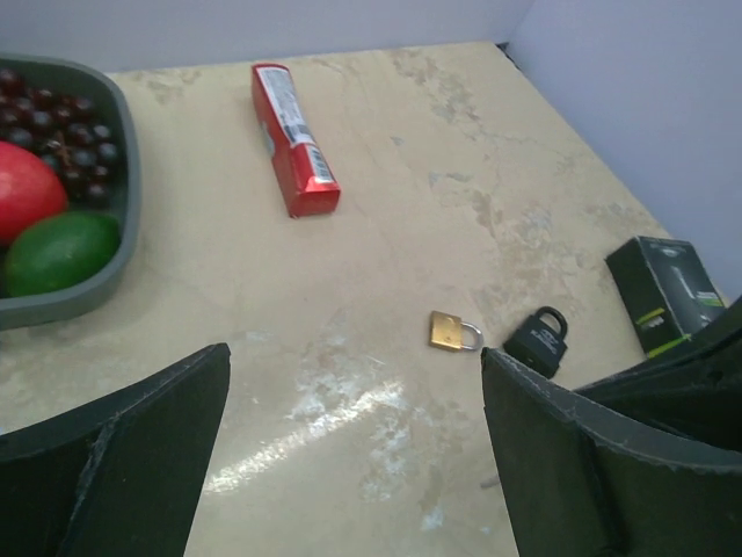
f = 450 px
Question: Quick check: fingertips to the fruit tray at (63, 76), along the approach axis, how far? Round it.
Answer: 33cm

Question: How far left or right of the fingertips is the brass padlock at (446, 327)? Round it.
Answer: right 8cm

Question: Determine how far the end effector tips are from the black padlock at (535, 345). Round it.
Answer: 35cm

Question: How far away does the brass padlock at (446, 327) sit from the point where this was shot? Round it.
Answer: 45cm

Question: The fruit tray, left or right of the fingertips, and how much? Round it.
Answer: left 28cm

